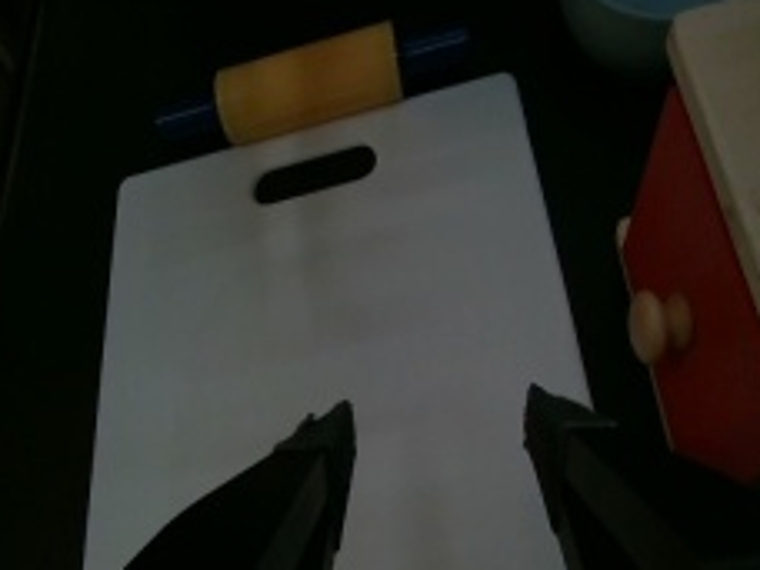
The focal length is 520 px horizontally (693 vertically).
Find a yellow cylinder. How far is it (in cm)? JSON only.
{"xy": [355, 71], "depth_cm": 30.8}
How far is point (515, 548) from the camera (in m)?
0.239
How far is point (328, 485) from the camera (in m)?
0.126
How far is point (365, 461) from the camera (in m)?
0.262
